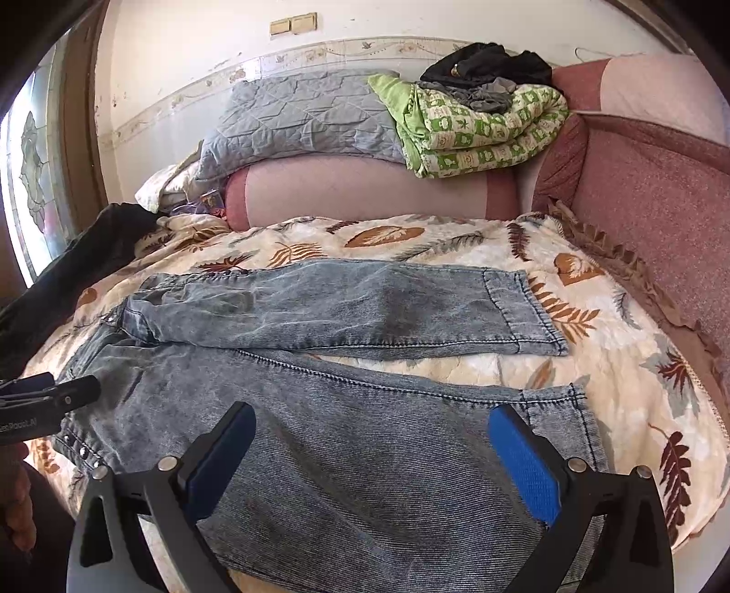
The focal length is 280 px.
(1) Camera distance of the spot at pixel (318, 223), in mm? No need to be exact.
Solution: 607
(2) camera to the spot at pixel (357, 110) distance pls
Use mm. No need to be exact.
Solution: 527
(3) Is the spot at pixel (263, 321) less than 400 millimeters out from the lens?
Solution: Yes
